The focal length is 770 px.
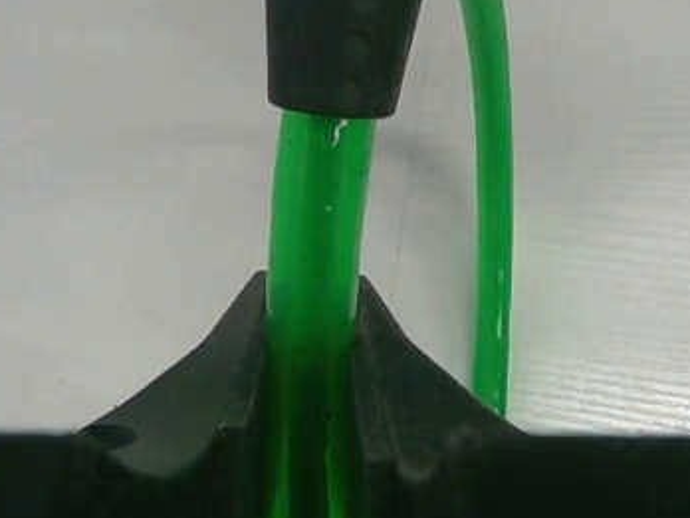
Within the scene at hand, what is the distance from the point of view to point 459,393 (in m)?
0.091

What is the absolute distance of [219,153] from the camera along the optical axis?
1.075 feet

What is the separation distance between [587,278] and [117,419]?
22.8 cm

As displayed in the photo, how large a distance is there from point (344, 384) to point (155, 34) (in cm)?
28.9

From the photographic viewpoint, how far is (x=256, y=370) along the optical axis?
9.8 centimetres

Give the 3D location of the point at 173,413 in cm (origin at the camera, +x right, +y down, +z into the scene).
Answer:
(-1.8, 1.6, 8.3)

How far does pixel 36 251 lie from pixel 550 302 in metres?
0.217

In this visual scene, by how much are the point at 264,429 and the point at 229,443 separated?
0.090 feet

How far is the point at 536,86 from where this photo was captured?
304 millimetres

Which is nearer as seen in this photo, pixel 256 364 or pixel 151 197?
pixel 256 364

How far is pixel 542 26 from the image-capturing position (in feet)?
1.017

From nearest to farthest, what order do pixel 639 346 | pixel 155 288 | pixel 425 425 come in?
pixel 425 425, pixel 639 346, pixel 155 288

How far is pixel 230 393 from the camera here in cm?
8.9

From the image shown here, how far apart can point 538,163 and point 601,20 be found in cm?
6.7

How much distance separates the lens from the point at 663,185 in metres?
0.283

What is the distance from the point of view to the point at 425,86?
0.315 metres

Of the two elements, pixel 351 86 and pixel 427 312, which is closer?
pixel 351 86

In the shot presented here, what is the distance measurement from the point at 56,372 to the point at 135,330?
0.124ft

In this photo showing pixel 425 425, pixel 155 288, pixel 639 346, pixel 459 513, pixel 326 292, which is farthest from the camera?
pixel 155 288

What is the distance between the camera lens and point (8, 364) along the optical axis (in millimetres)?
324

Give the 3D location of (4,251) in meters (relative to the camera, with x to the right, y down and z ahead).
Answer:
(-0.151, -0.004, 0.338)

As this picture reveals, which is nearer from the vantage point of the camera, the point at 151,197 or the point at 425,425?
the point at 425,425

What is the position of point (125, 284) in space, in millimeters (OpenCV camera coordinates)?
(-91, 10, 321)
